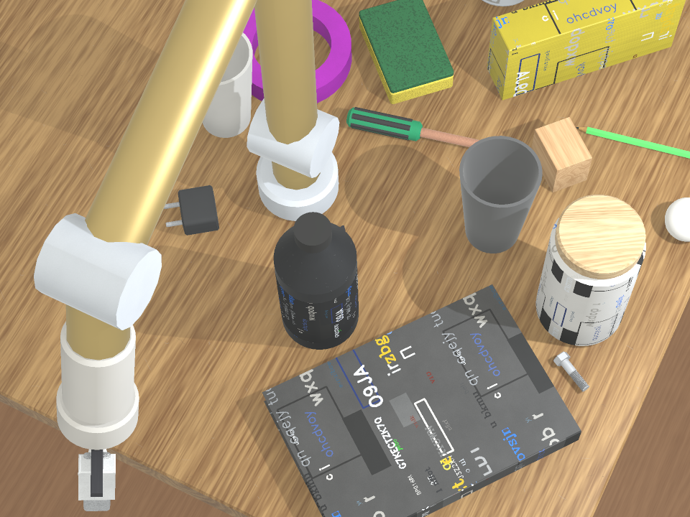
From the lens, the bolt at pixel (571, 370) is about 125 cm away.
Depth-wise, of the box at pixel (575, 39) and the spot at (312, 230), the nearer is the spot at (312, 230).
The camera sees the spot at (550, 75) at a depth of 138 cm.
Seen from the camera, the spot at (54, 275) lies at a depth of 93 cm.
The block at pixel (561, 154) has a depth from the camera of 131 cm.
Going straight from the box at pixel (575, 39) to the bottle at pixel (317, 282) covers 36 cm.
